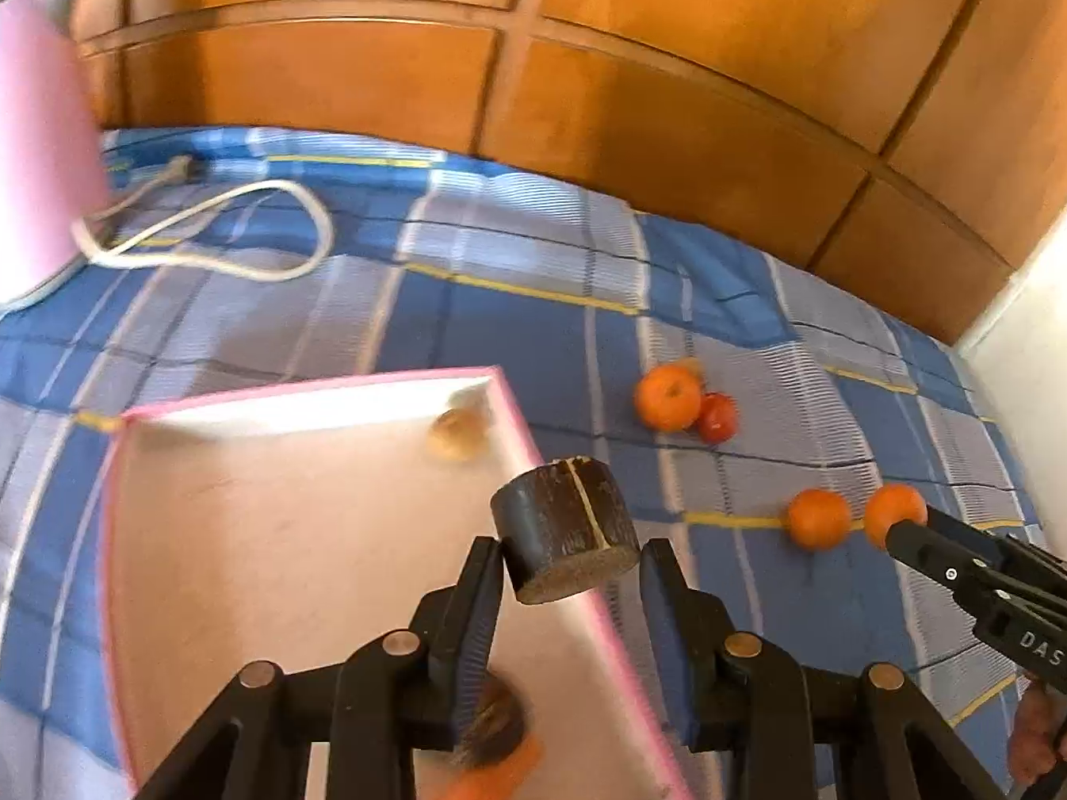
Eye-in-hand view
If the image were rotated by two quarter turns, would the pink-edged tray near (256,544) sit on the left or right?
right

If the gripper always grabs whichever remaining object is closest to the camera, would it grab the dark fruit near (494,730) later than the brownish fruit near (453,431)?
no

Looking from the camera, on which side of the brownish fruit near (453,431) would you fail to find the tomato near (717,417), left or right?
left

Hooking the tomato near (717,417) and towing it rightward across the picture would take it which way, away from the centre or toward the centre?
away from the centre

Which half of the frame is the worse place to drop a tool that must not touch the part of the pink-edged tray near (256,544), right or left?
left

